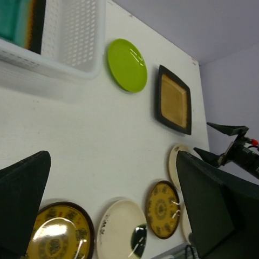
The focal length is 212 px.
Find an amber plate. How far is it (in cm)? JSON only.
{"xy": [173, 100], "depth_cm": 71.5}
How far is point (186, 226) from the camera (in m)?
0.639
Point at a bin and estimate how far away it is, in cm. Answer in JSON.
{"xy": [76, 48], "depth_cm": 40.8}
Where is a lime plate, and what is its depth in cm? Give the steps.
Position in the image: (127, 65)
Opposite edges: (113, 40), (139, 91)
Apparent size = sqrt((139 - 113)^2 + (91 - 40)^2) = 57 px
Actual size ≈ 15.0 cm
Depth = focal length * actual size / apparent size = 212 * 15.0 / 57 = 55.8 cm
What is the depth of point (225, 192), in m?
0.080
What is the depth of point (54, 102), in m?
0.408
